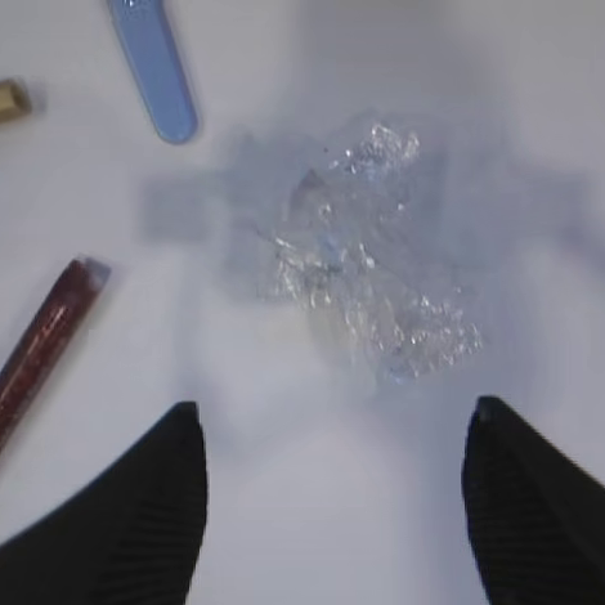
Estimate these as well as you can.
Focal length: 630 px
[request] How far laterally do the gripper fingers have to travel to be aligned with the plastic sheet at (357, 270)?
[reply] Right: 0.011m
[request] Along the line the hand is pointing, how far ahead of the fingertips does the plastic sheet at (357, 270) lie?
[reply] 0.115m
